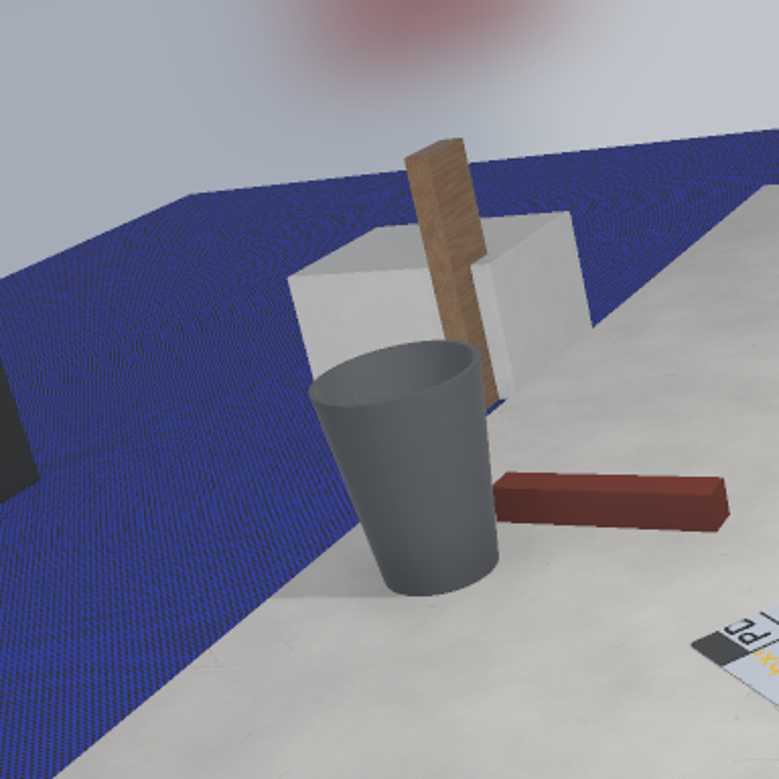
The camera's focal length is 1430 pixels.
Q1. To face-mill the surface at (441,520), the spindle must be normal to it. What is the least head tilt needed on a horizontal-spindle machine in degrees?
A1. 7

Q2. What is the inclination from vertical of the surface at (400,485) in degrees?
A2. 7

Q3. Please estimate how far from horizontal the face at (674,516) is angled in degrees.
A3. 90

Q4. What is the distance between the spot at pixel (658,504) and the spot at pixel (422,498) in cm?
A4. 12.5

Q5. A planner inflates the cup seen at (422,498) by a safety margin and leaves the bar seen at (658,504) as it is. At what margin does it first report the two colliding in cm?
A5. 1.9

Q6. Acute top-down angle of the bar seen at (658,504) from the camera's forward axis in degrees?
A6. 54

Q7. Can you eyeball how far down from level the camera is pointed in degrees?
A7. 18

